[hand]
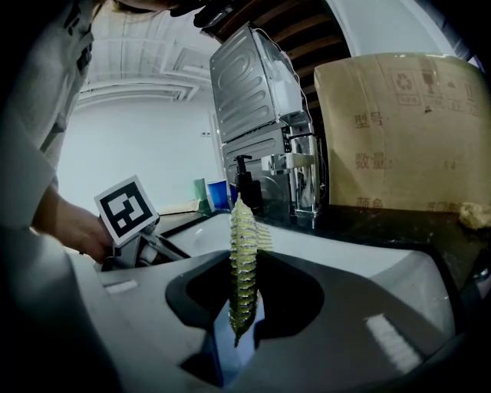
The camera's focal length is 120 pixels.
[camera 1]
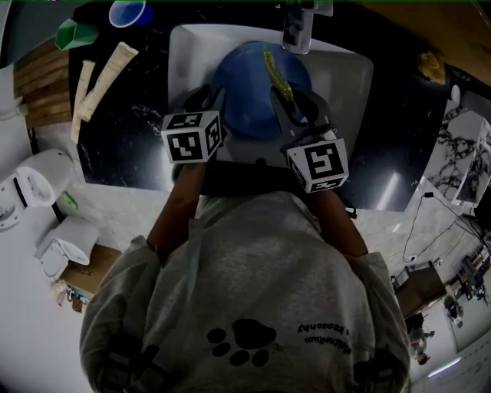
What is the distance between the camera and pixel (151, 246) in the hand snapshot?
roughly 119 mm
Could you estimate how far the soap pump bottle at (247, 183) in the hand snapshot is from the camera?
roughly 285 mm
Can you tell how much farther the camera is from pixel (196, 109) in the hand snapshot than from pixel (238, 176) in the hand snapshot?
roughly 1661 mm
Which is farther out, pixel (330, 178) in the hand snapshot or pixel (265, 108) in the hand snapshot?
pixel (265, 108) in the hand snapshot
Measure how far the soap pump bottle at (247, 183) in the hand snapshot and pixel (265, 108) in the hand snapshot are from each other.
roughly 474 mm
